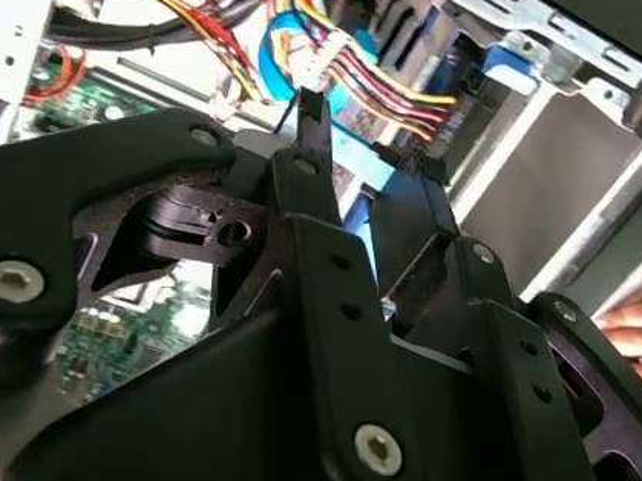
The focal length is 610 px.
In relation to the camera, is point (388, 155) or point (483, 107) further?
point (483, 107)

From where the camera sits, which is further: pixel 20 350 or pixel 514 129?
pixel 514 129

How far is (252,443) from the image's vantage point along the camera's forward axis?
0.225 ft

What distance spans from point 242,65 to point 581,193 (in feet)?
0.528

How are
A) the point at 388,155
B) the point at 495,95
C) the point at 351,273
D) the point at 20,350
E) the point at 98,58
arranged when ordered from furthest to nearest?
the point at 98,58 → the point at 495,95 → the point at 388,155 → the point at 351,273 → the point at 20,350

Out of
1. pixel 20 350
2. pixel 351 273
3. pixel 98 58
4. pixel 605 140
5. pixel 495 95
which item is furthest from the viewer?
pixel 98 58

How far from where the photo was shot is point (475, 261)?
126 mm

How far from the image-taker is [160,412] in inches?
2.62

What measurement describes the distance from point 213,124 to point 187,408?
59 mm

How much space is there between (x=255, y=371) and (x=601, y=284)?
0.634 feet

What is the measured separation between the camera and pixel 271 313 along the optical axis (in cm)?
8.7

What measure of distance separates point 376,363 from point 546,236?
220 millimetres

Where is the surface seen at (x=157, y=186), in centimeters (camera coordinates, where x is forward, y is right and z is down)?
(9.5, -2.6, -0.9)

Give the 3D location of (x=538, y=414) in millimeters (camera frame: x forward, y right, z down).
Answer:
(82, 29, 23)

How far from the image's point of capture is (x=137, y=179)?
0.296 feet

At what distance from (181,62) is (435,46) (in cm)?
18.2

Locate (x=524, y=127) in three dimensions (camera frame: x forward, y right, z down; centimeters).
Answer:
(21.5, 7.4, -4.1)

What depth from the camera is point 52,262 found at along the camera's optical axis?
7.0 cm

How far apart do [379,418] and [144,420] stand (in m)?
0.025

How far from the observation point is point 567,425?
0.083 m

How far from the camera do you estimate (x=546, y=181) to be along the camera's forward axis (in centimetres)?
29.0

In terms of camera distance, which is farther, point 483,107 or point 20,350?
point 483,107

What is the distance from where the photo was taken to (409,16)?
0.253m
